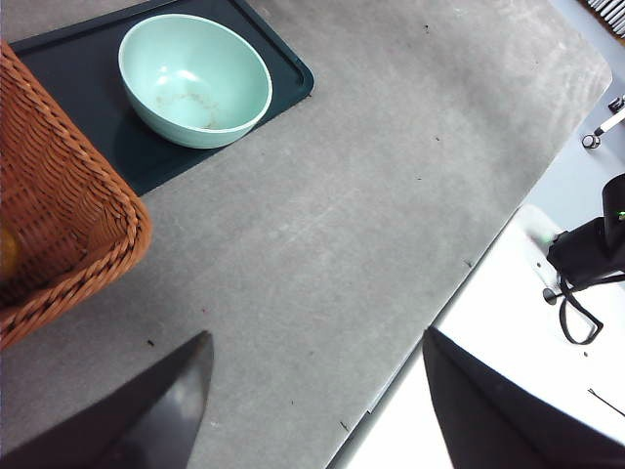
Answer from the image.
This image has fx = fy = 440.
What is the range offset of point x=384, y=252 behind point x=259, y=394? The camera's distance to point x=384, y=252 is greater than its distance to point x=259, y=394 by 101 mm.
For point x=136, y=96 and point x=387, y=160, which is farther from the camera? Between point x=136, y=96 and point x=387, y=160, the more distant from the lens is point x=387, y=160.
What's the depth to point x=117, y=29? Point x=117, y=29 has a depth from the camera of 418 mm.
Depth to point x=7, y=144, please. In camera coordinates, point x=7, y=144 has a depth of 317 mm.
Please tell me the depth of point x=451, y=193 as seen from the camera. Along the camera's viewing axis, point x=451, y=193 is 507 mm out.
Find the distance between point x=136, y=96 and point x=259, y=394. distance from point x=136, y=96 to point x=259, y=394 is roughly 241 mm
